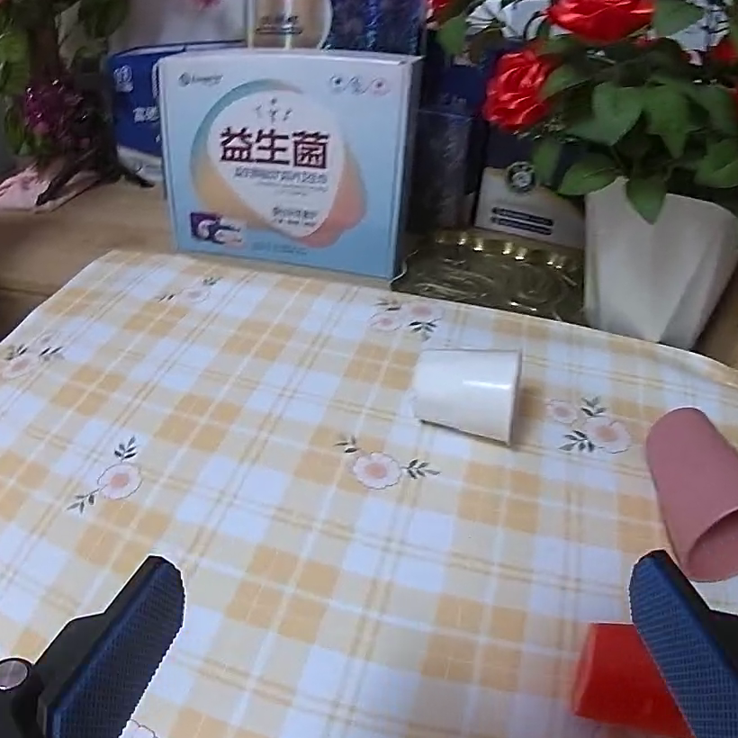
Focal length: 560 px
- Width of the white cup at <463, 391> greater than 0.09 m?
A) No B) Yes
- A) No
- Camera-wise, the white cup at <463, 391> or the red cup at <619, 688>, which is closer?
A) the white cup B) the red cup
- B) the red cup
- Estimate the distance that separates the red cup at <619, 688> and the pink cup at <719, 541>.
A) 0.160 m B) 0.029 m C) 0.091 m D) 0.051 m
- A) 0.160 m
